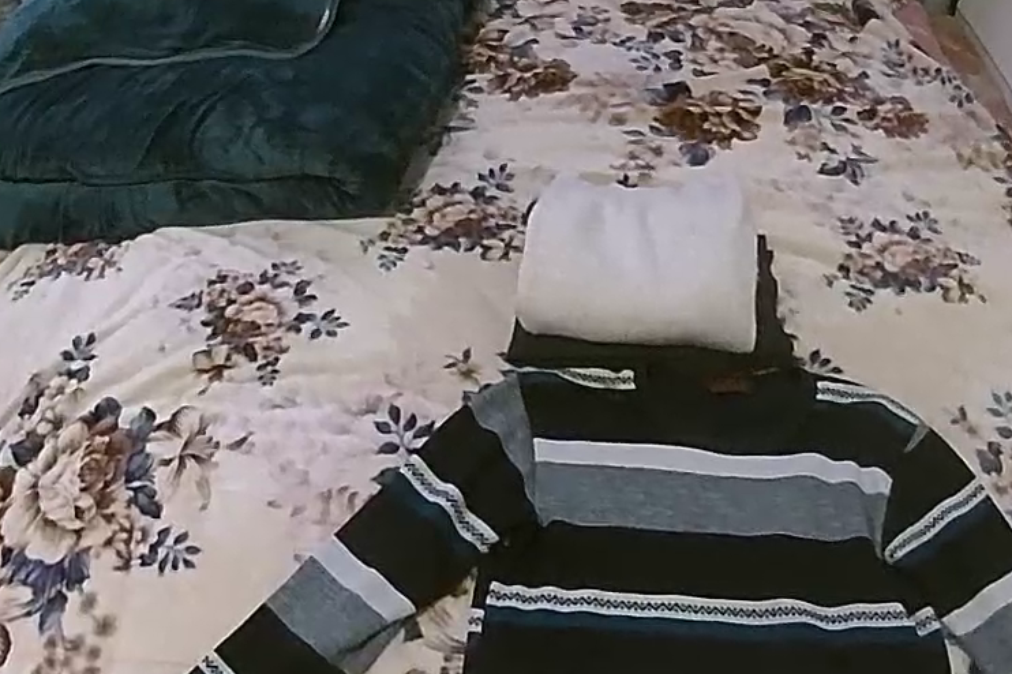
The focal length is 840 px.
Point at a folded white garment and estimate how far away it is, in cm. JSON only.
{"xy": [634, 266], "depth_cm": 84.9}
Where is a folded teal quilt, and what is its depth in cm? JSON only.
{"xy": [218, 82], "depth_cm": 98.3}
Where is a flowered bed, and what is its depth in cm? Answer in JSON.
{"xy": [109, 409], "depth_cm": 86.6}
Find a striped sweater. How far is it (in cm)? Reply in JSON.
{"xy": [682, 669], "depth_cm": 68.4}
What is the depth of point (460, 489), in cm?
78.4
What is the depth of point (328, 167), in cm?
94.7
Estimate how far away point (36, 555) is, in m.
0.766
